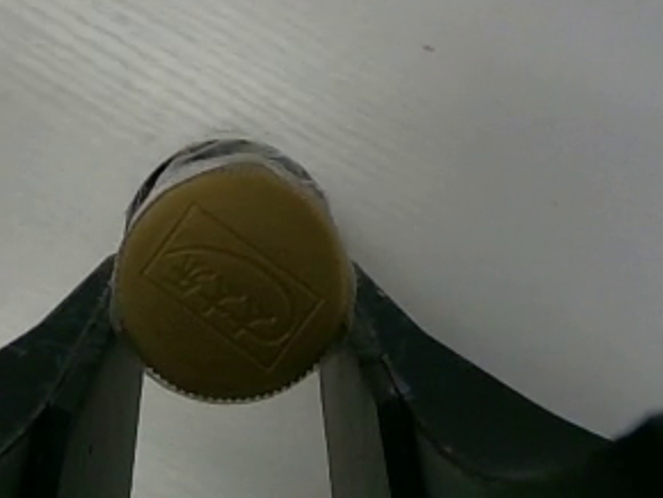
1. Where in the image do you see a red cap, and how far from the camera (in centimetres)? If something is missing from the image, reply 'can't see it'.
can't see it
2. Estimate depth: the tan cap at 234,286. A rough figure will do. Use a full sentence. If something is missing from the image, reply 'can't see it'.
Looking through the camera, the tan cap at 234,286 is about 10 centimetres away.
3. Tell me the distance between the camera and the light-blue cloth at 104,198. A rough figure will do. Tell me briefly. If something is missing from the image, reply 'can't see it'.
can't see it
